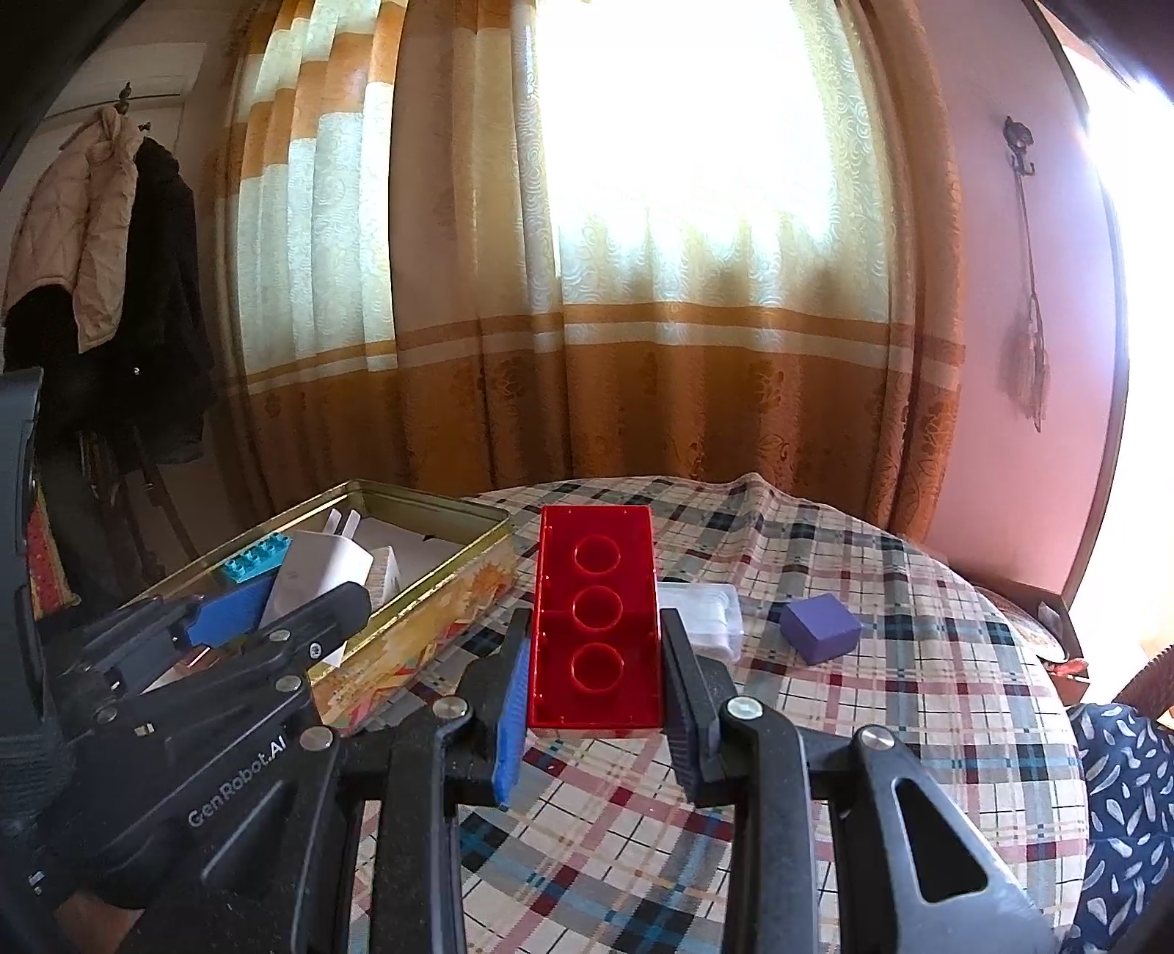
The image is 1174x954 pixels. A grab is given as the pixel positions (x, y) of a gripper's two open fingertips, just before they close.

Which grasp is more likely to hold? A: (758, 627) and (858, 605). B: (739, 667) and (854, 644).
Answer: A

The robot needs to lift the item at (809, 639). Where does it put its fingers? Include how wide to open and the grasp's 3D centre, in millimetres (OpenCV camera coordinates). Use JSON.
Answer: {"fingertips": [[768, 598], [877, 663]], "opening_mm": 89, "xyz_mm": [139, 75, 242]}

